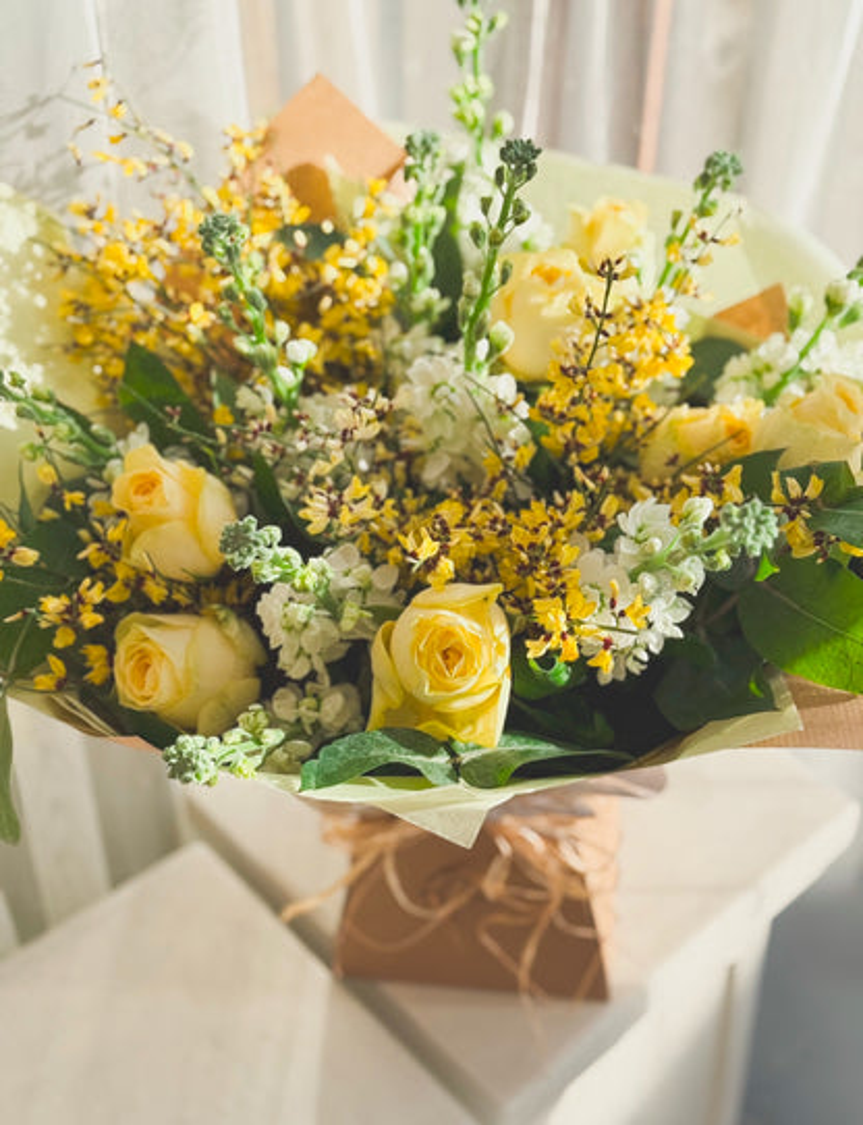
> The yellow rose at [444, 665]: how wide, in inches? Format: JSON
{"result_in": 2.1}
> What distance is the yellow rose at [444, 665] from the camera at, in inches? Format: JSON
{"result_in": 21.9}
